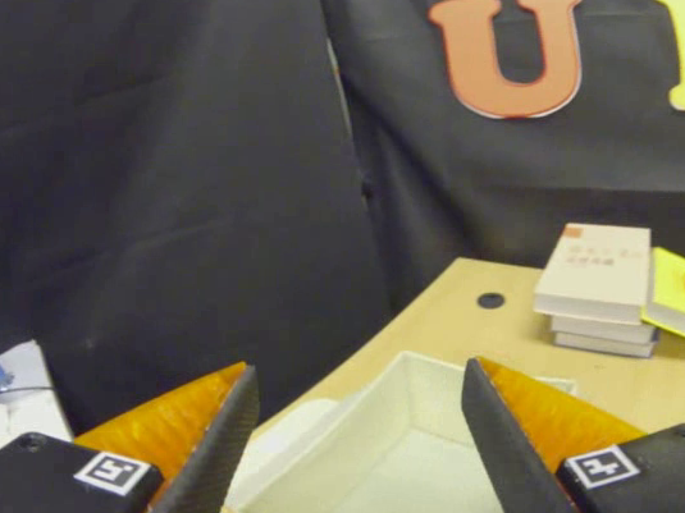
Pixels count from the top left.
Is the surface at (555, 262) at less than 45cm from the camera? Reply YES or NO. NO
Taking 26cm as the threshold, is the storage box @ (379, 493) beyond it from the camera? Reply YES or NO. YES
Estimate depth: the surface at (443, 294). 79.3cm
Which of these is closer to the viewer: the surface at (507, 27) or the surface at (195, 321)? The surface at (507, 27)
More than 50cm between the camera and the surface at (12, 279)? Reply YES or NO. YES
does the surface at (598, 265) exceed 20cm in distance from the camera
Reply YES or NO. YES
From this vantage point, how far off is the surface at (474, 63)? 75.1cm
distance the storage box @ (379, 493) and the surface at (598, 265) 46.9cm
